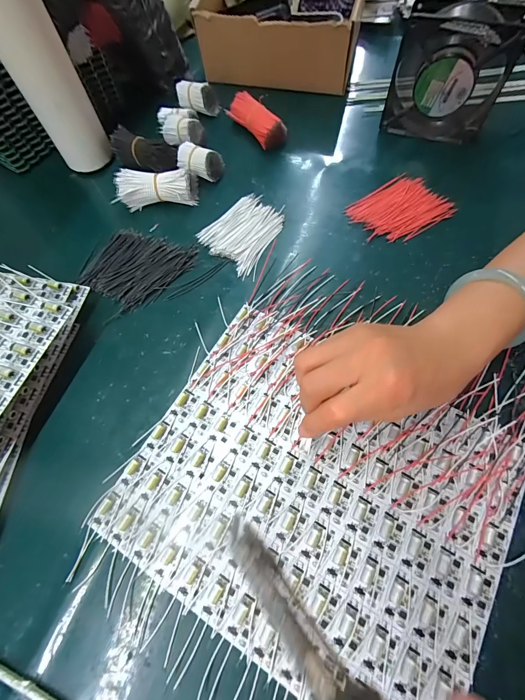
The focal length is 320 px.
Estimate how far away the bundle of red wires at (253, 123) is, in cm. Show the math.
Edges: (234, 96), (284, 144)
Physical span ≈ 9.3 cm
Apparent span = √((284 - 234)² + (144 - 96)²) = 69 px
Distance = focal length × physical span / apparent span = 320 × 9.3 / 69 = 43.1 cm
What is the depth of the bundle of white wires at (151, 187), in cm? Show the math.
Edges: (115, 190), (198, 190)
Physical span ≈ 10.1 cm
Apparent span = 198 - 115 = 83 px
Distance = focal length × physical span / apparent span = 320 × 10.1 / 83 = 38.9 cm
